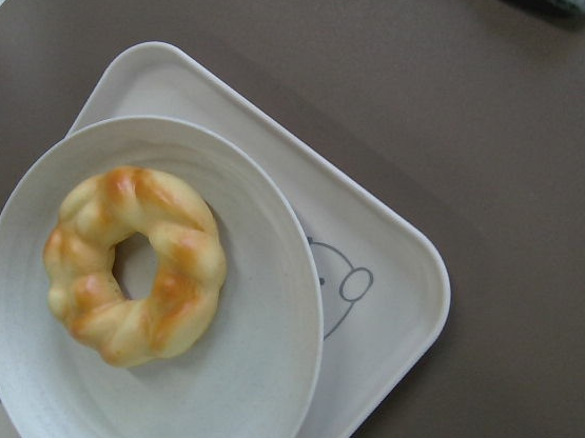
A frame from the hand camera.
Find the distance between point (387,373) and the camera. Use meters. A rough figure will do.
0.22 meters
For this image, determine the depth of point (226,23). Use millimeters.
262 millimeters
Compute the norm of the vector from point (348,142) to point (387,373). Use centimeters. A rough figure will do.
11 centimeters
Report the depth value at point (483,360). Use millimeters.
214 millimeters
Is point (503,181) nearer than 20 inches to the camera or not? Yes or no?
yes
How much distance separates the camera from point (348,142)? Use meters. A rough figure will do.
0.24 meters
